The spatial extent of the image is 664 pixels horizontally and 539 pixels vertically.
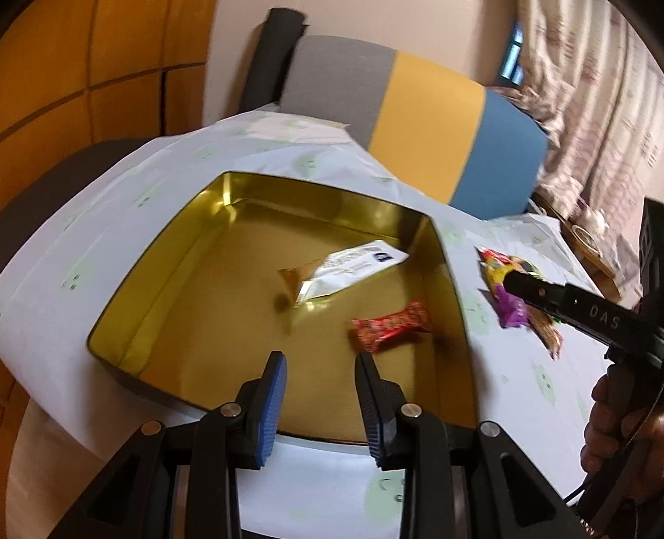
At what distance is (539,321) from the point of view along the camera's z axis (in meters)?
0.312

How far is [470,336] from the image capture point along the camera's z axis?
274 millimetres

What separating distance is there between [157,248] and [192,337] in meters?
0.086

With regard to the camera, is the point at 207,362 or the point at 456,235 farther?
the point at 456,235

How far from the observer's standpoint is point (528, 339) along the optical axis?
0.303 m

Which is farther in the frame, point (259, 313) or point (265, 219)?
point (265, 219)

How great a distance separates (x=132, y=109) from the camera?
647 mm

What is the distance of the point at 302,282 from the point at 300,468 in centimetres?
15.2

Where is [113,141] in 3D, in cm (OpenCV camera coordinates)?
(-56.9, -35.4, 47.1)

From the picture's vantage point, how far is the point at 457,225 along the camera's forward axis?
458 mm

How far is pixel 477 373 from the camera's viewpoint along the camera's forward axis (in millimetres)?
239

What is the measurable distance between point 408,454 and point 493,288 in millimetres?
356

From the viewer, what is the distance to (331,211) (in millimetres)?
346

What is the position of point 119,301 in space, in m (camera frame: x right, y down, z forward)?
(-0.159, 0.021, 0.154)

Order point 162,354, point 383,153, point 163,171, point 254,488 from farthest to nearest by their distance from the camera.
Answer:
point 383,153, point 163,171, point 162,354, point 254,488

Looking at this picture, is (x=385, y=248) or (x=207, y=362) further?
(x=385, y=248)

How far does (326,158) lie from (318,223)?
214 mm

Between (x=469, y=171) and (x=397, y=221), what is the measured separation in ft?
2.731

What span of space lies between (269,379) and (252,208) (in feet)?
0.957

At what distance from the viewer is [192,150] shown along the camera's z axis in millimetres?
460

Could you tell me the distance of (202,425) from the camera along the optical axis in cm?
6.2

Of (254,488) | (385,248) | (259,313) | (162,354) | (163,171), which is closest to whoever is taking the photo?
(254,488)

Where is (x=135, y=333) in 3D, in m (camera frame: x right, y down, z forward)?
(-0.168, 0.053, 0.180)
